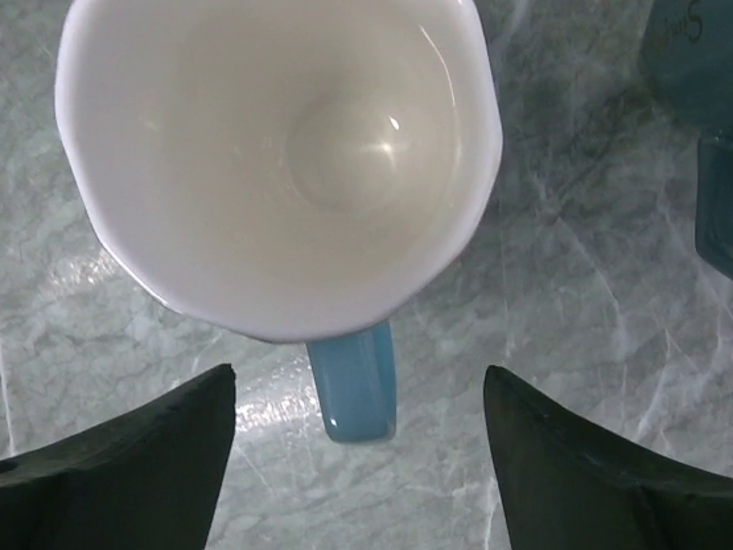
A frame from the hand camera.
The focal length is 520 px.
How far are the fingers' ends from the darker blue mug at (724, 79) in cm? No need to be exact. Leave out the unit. 13
